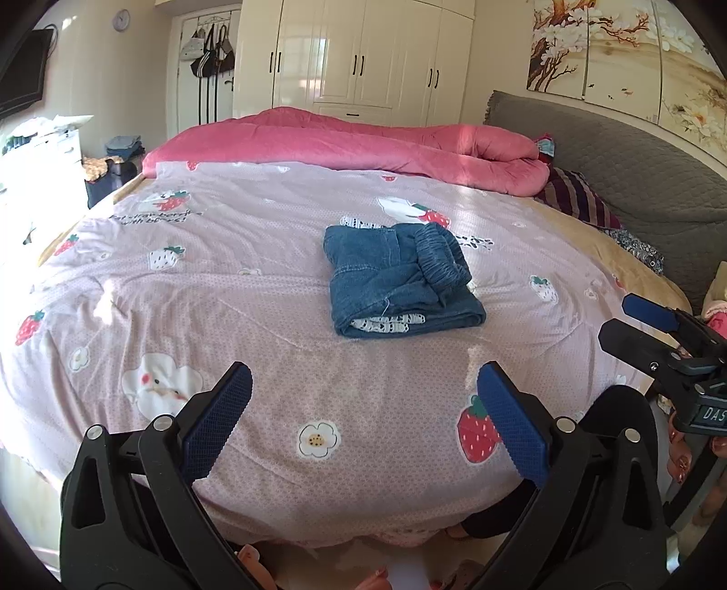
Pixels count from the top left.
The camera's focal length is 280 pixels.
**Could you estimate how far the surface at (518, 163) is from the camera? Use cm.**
Maybe 102.6 cm.

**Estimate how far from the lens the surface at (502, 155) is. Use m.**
Depth: 1.043 m.

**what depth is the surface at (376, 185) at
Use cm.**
The camera is 67.4 cm from the surface at (376, 185).

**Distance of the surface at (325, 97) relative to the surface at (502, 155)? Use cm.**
I get 199.1 cm.

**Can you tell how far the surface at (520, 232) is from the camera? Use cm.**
About 57.2 cm.

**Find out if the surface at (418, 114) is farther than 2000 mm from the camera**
Yes

